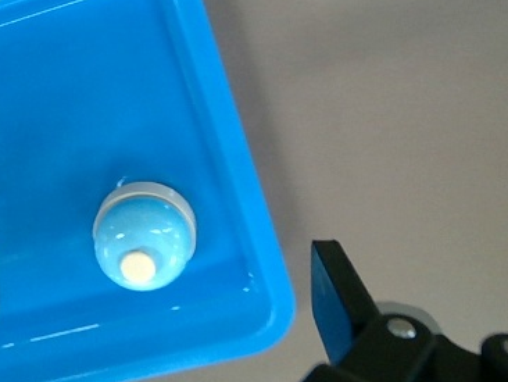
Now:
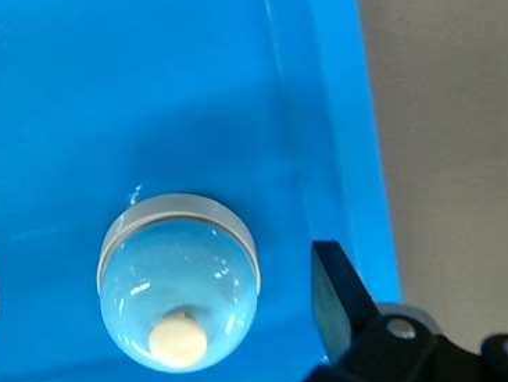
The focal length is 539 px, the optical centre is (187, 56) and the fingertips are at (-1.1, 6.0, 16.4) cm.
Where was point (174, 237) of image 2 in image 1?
[137, 207]
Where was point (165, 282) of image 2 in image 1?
[131, 233]
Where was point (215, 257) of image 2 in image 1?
[163, 219]
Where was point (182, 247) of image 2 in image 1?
[142, 213]
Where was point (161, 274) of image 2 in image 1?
[128, 228]
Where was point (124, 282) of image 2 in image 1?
[107, 234]
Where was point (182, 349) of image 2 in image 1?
[140, 272]
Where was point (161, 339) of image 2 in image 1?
[127, 266]
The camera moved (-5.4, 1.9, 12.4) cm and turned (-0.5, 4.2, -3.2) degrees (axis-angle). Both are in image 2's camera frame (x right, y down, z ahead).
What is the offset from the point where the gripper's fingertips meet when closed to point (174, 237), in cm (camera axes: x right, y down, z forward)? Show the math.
In image 1: (137, 207)
Lens distortion: small
With the camera's turn undone = (137, 207) rotated by (0.5, -4.2, 3.2) degrees = (89, 199)
Disparity in x = 89 - 174 = -85 px
Pixels from centre = 89 - 187 = -98 px
Depth = (focal length · move right - pixels from centre · move ahead) / disparity = (539 · (-5.4) - (-98) · 12.4) / (-85) = (-2910.6 - (-1215.2)) / (-85) = -1695.4 / (-85) = 19.9 cm
Right of the camera = (x - centre x) · depth / focal length = (174 - 187) · 19.9 / 539 = -0.5 cm
Down from the camera = (y - centre y) · depth / focal length = (237 - 56) · 19.9 / 539 = 6.7 cm
Offset = (right, down, depth) - fingertips = (-0.5, 6.7, 19.9) - (-1.1, 6.0, 16.4) = (0.6, 0.7, 3.5) cm
Between the fingers? no
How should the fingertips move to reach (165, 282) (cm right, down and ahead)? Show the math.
In image 1: (131, 233)
Lens distortion: small
With the camera's turn undone = (131, 233) rotated by (0.5, -4.2, 3.2) degrees = (81, 225)
Disparity in x = 81 - 165 = -84 px
Pixels from centre = 81 - 187 = -106 px
Depth = (focal length · move right - pixels from centre · move ahead) / disparity = (539 · (-5.4) - (-106) · 12.4) / (-84) = (-2910.6 - (-1314.4)) / (-84) = -1596.2 / (-84) = 19.0 cm
Right of the camera = (x - centre x) · depth / focal length = (165 - 187) · 19.0 / 539 = -0.8 cm
Down from the camera = (y - centre y) · depth / focal length = (282 - 56) · 19.0 / 539 = 8.0 cm
Offset = (right, down, depth) - fingertips = (-0.8, 8.0, 19.0) - (-1.1, 6.0, 16.4) = (0.3, 2.0, 2.6) cm
Between the fingers? no
